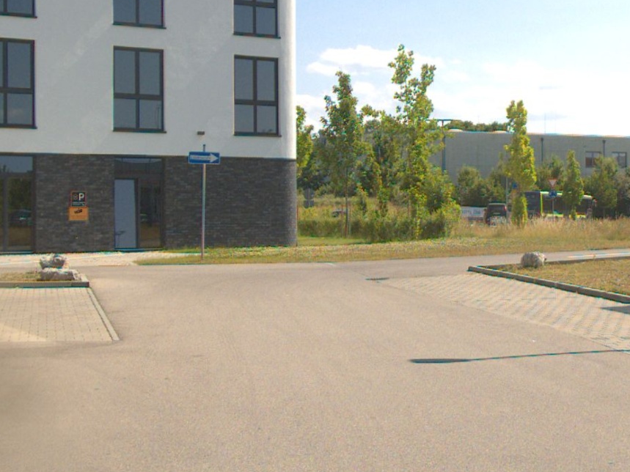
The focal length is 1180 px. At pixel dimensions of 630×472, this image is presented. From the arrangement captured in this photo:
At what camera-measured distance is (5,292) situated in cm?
2100

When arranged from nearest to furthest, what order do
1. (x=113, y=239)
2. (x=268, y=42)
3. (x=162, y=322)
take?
(x=162, y=322) < (x=113, y=239) < (x=268, y=42)

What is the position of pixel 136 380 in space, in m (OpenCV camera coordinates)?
(-1.51, 1.17, 10.33)

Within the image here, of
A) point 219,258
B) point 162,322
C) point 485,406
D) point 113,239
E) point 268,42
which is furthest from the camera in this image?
point 268,42

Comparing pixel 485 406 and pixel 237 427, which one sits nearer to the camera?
pixel 237 427

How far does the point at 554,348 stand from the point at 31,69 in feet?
87.4

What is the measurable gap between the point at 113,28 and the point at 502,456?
31930 mm

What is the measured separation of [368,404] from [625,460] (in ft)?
8.02

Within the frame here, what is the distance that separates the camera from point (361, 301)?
1929 cm

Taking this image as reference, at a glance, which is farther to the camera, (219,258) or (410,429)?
(219,258)

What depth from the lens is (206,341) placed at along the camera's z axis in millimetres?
13341

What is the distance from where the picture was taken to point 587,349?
12682 mm

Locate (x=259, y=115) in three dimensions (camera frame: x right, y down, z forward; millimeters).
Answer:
(-1855, -3903, 40378)

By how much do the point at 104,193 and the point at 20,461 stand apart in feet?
101

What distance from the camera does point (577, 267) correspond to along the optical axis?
26.2 meters

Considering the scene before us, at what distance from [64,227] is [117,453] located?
29991mm

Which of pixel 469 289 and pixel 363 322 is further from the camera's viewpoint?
pixel 469 289

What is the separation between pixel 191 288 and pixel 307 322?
687 centimetres

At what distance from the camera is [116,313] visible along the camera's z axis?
55.5ft

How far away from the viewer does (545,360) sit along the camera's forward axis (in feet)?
38.2

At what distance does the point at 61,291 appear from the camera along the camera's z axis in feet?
70.3

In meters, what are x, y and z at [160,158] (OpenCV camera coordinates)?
(-4.92, -2.37, 38.31)

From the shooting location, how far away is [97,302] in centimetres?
1906
